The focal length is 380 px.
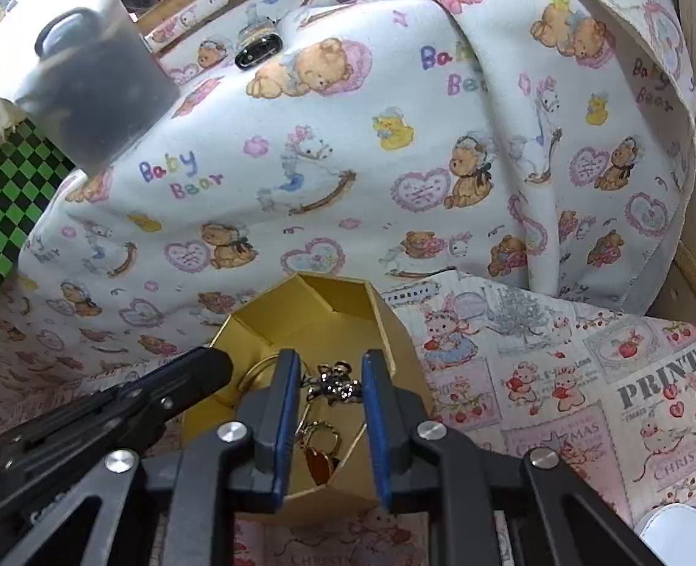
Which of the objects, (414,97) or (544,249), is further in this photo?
(544,249)

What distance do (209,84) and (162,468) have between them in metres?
0.160

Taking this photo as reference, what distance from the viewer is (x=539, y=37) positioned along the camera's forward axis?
0.355 feet

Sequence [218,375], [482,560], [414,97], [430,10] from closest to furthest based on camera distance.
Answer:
[482,560] < [430,10] < [414,97] < [218,375]

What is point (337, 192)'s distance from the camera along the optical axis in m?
0.165

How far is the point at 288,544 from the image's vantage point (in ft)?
0.480

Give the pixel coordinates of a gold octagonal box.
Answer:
[364,304]

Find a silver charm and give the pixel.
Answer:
(333, 384)

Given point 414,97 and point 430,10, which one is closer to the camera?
point 430,10

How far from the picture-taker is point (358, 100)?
0.435 ft

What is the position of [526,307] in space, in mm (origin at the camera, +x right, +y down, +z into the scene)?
(99, 15, 190)

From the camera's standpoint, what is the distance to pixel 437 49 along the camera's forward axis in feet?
0.395

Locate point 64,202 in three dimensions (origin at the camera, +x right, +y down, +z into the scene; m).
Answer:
(-0.160, -0.044, 0.163)

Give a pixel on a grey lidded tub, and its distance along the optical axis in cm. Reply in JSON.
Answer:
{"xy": [90, 97], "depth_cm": 13.5}

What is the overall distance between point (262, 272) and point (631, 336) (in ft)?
0.691

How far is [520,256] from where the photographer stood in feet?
0.698

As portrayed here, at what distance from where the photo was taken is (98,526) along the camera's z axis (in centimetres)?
4.6

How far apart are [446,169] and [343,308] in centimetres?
9.5

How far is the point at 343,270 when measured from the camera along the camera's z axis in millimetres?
212

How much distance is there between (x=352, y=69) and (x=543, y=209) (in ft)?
0.339

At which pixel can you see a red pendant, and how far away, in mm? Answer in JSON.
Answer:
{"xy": [318, 457], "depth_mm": 157}
